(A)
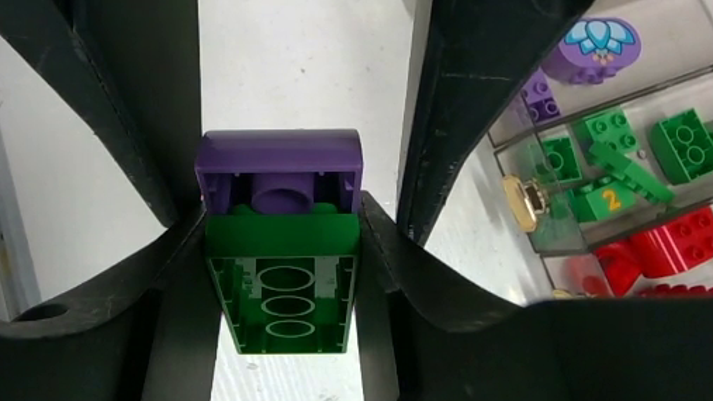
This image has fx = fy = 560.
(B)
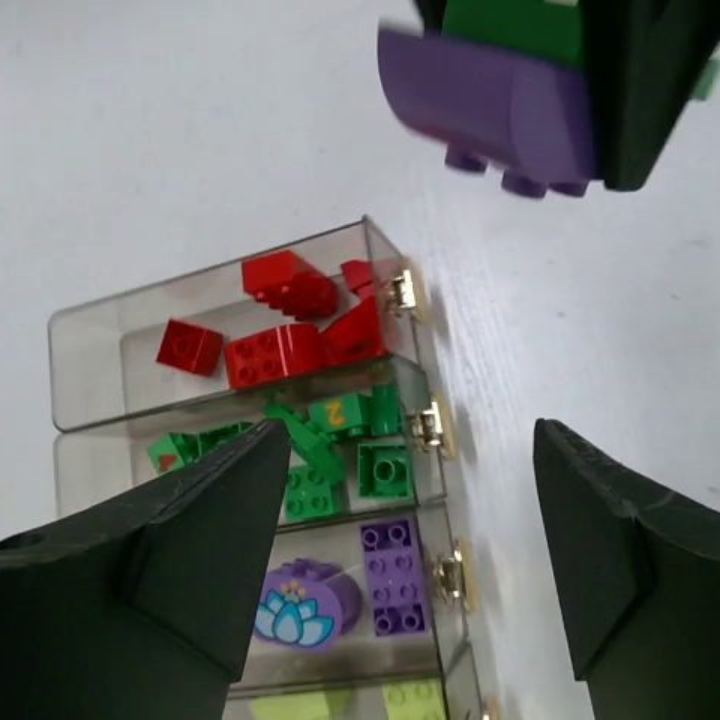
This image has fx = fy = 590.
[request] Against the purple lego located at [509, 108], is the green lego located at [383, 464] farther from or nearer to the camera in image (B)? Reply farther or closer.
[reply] farther
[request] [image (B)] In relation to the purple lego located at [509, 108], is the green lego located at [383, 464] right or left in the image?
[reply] left
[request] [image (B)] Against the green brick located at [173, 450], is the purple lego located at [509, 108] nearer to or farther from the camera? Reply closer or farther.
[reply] closer
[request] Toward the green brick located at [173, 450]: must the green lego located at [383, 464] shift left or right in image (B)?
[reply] left
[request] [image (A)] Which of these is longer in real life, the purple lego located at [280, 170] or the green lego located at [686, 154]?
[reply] the green lego
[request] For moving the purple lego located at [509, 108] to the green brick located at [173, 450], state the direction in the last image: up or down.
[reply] down
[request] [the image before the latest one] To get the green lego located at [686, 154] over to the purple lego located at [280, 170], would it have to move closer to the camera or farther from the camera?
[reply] closer
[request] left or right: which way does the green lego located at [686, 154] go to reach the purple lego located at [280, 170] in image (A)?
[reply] left
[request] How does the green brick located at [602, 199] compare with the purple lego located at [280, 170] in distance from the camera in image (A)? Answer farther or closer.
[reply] farther
